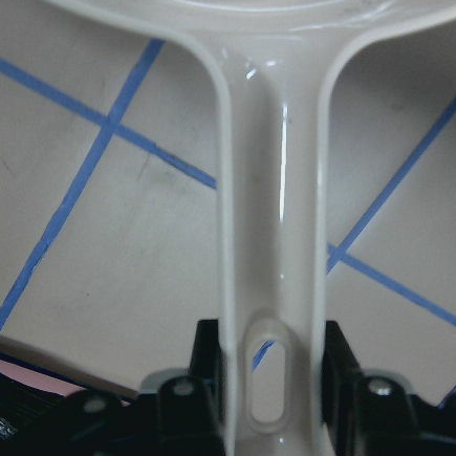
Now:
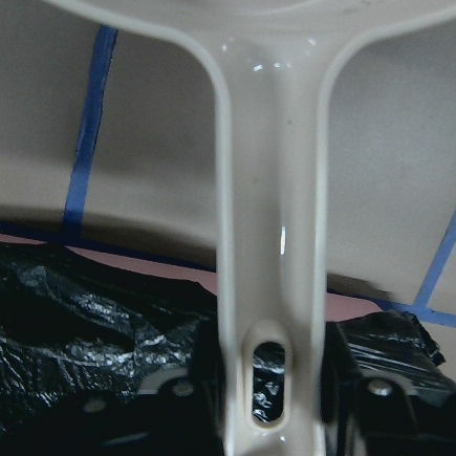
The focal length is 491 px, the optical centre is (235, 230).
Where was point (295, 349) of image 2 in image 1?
moved
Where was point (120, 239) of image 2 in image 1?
[19, 355]
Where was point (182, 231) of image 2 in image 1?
[64, 357]
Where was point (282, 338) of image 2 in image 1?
moved
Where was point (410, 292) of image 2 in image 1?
hidden
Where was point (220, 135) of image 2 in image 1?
moved
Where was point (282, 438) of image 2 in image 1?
moved
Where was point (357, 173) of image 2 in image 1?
[187, 345]
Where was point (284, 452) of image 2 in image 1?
moved
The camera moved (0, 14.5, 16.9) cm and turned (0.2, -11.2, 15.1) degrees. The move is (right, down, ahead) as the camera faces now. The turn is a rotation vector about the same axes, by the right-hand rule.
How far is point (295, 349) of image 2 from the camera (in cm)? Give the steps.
In image 1: it moved, so can't triangulate
Estimated depth: about 14.3 cm
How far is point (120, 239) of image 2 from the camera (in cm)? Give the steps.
In image 1: (19, 355)
Lens distortion: small
Corrected for the turn = (19, 355) rotated by (-0.2, 11.2, -15.1) degrees = (162, 387)
Parallax in y = 387 - 239 = 148 px
Pixels from centre = 387 - 230 = 157 px
Depth = (focal length * move down - pixels from centre * move ahead) / parallax = (491 * 14.5 - 157 * 16.9) / 148 = (7119.5 - 2653.3) / 148 = 4466.2 / 148 = 30.2 cm
